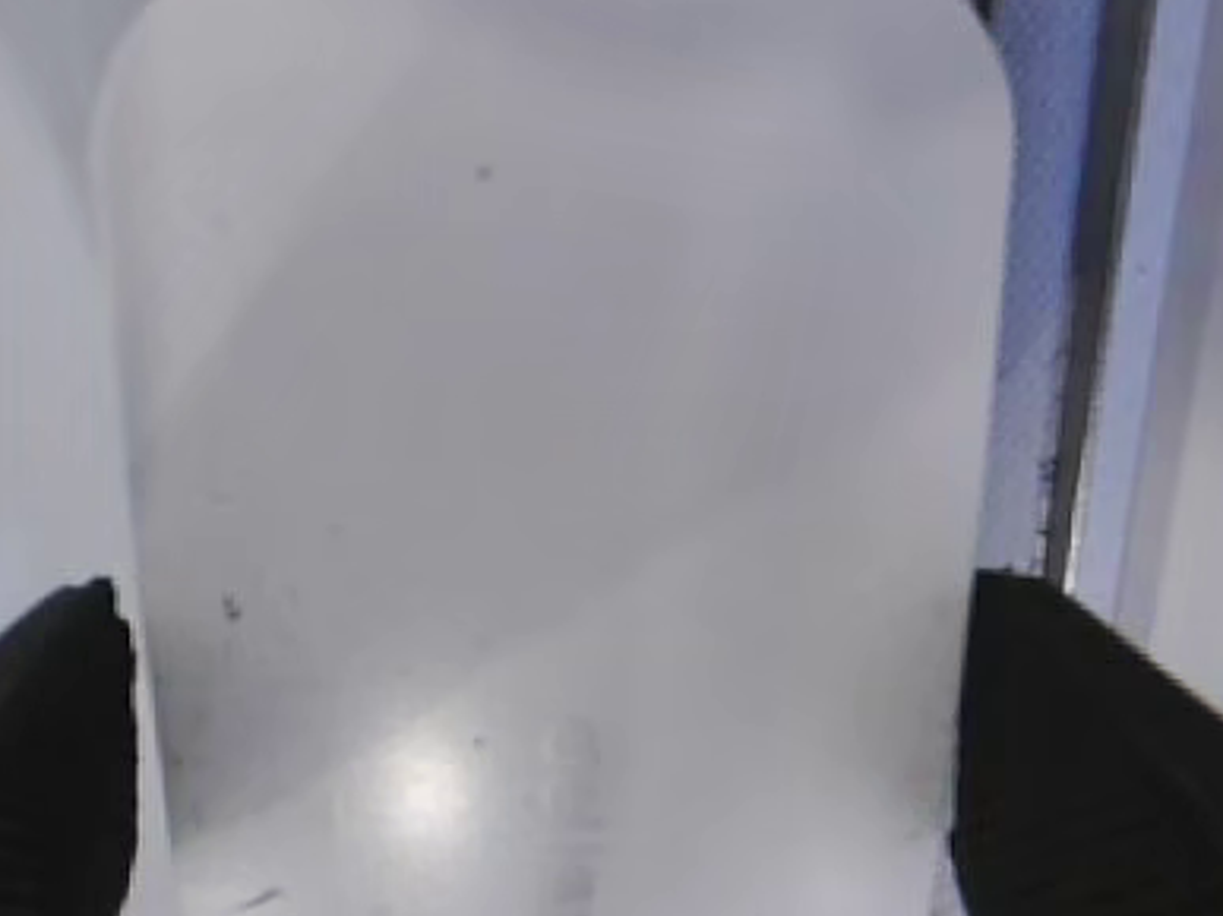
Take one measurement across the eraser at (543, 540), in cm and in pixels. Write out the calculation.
Actual size: about 6.2 cm
Edges: (137, 540), (974, 540)
Size in pixels = 974 - 137 = 837 px
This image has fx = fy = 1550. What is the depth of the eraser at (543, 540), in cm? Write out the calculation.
Distance = focal length * actual size / size in pixels = 1550 * 6.2 / 837 = 11.5 cm
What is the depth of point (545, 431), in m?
0.112
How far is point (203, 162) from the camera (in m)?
0.106
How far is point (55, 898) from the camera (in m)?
0.104
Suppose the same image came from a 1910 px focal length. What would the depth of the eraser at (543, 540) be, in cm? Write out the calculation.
Distance = focal length * actual size / size in pixels = 1910 * 6.2 / 837 = 14.1 cm
